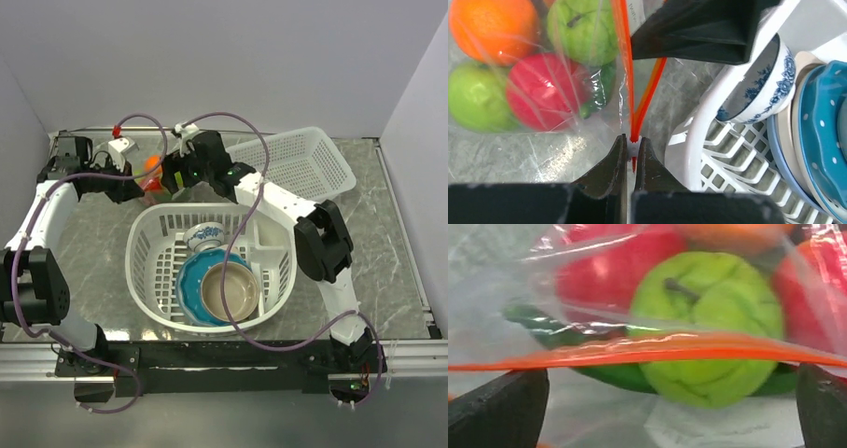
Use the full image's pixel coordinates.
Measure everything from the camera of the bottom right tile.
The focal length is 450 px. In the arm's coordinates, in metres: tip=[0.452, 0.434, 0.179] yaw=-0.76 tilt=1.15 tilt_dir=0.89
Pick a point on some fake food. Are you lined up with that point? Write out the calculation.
Fake food: pixel (705, 303)
Going straight down, the gripper lands at: (724, 407)
Error right in the image ≈ 0.009 m, ignoring height (the point only appears left of the landing spot because of the viewpoint)
Error up in the image ≈ 0.033 m
Image right, in the arm's axes = (cos(yaw), sin(yaw)) = (cos(-0.76), sin(-0.76)) = (0.725, -0.689)
Image up, in the arm's axes = (-sin(yaw), cos(yaw)) = (0.689, 0.725)
Move = error right · image right + error up · image up = 0.009 · (0.725, -0.689) + 0.033 · (0.689, 0.725) = (0.029, 0.018) m
Goal = tip + move = (0.452, 0.434) + (0.029, 0.018) = (0.481, 0.452) m
Length of the move = √(0.029² + 0.018²) = 0.034 m
Lined up (within 0.02 m)? 0.034 ≥ 0.02, so no
